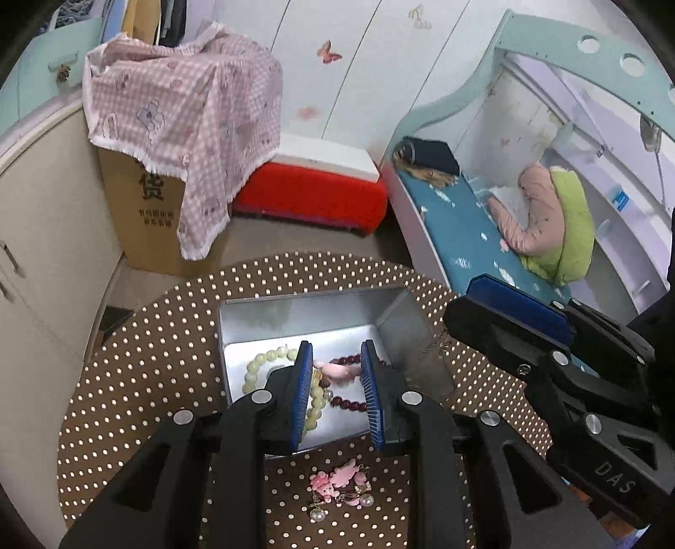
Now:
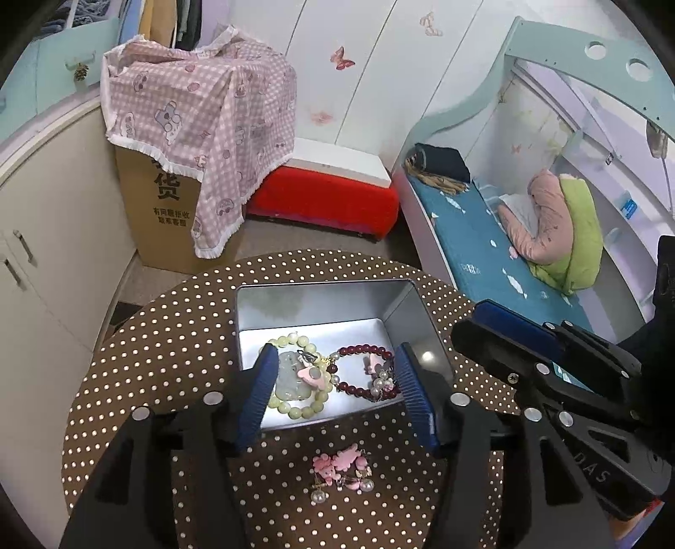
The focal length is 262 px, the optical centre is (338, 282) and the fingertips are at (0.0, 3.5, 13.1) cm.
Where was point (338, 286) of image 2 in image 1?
[328, 294]
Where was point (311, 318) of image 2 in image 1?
[301, 327]
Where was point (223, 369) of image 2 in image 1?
[211, 385]
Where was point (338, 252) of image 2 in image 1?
[328, 254]
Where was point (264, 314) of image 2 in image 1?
[251, 325]
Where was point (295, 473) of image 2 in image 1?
[293, 492]
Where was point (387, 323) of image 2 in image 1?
[382, 330]
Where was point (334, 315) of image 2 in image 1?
[325, 323]
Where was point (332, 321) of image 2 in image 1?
[323, 329]
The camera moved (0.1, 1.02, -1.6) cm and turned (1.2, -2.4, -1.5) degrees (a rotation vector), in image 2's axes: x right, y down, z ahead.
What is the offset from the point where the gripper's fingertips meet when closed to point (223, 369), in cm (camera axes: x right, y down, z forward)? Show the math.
Match in image 1: (211, 385)
Lens distortion: too large to triangulate
Depth by eye ≈ 18.9 cm
Right of the camera ≈ -9.3 cm
Down from the camera ≈ 7.0 cm
Offset = (right, down, depth) - fingertips = (-9.3, 7.0, 18.9) - (0.0, 3.5, 13.1) = (-9.3, 3.5, 5.8) cm
Between the fingers? no
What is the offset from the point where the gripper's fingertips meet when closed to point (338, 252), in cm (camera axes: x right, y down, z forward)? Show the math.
Match in image 1: (328, 254)
Lens distortion: small
With the camera's turn undone = (328, 254) rotated by (-1.2, 2.4, 1.5) degrees = (340, 259)
Parallax in y = 259 - 252 = 7 px, too small to triangulate
Depth by eye ≈ 31.0 cm
Right of the camera = (x - centre x) × depth / focal length = (338 - 338) × 31.0 / 262 = 0.0 cm
Down from the camera = (y - centre y) × depth / focal length = (252 - 282) × 31.0 / 262 = -3.5 cm
Offset = (right, down, depth) - fingertips = (0.0, -3.5, 31.0) - (0.0, 3.5, 13.1) = (0.0, -7.0, 17.9) cm
Between the fingers? no
